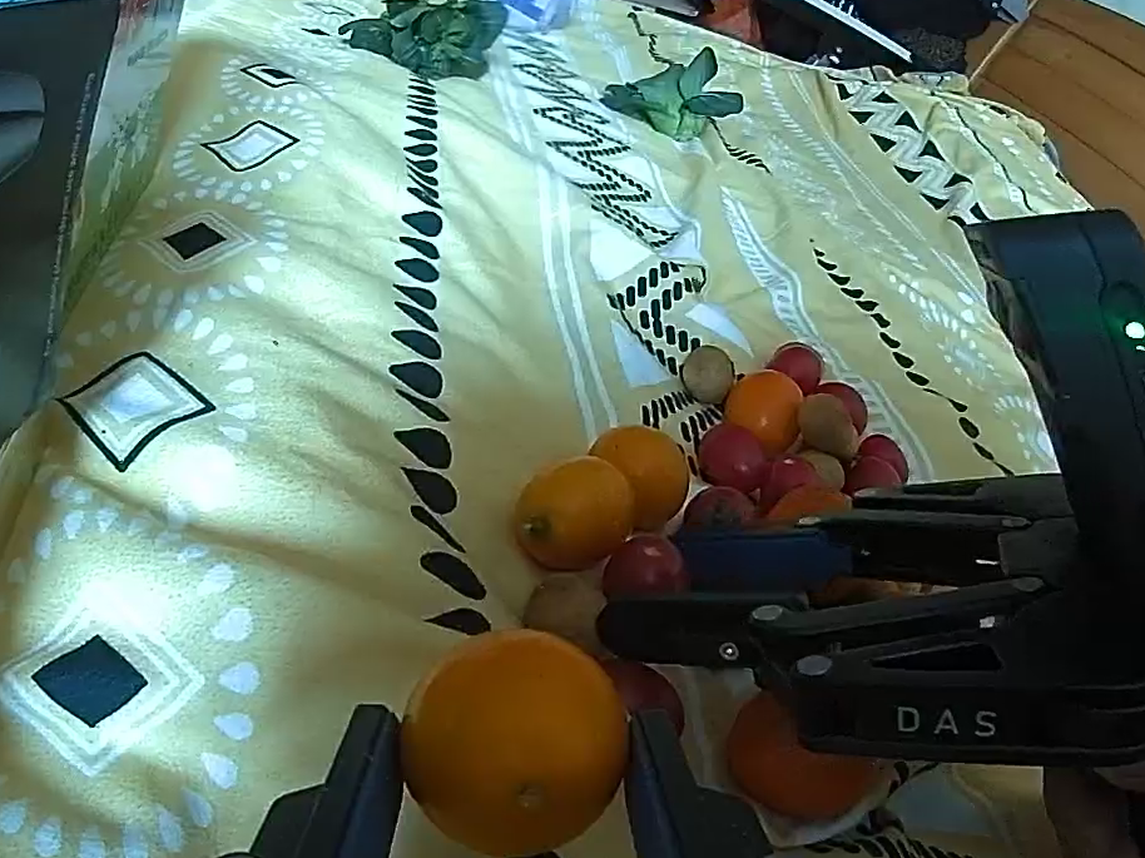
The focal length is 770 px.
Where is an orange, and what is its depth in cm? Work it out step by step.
Position in the image: (510, 740)
Opposite edges: (402, 747), (626, 740)
Span in the image = √((626 − 402)² + (747 − 740)²) = 224 px
Actual span ≈ 3.3 cm
Depth = focal length × actual span ÷ span in the image = 770 × 3.3 ÷ 224 = 11.3 cm
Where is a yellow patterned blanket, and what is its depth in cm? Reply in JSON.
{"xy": [300, 302], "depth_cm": 24.9}
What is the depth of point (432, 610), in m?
0.178
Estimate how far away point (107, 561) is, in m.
0.154
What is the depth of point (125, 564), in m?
0.155
